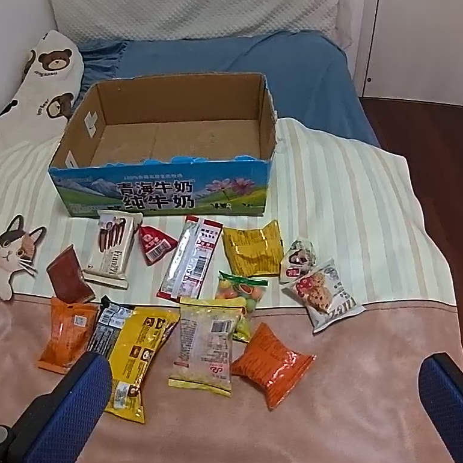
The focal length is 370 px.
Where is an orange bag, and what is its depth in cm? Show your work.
Location: (268, 362)
Edges: (245, 350), (295, 384)
Span in the image = sqrt((295 - 245)^2 + (384 - 350)^2) = 60 px
Actual span: about 7.7 cm
Depth = focal length * actual span / span in the image = 370 * 7.7 / 60 = 47.5 cm
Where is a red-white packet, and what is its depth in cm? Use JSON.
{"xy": [154, 243], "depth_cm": 53.8}
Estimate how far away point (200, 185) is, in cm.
51.8
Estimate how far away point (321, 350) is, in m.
0.472
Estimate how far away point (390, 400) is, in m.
0.418
